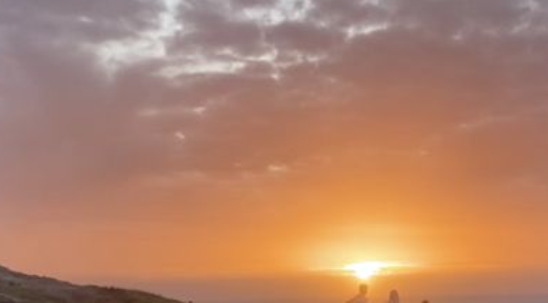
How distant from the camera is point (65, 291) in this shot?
41.4 metres

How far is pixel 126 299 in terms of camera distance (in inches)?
1592

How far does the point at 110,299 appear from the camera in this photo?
39.6m

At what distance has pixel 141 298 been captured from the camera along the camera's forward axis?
138 ft

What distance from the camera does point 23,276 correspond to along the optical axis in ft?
150
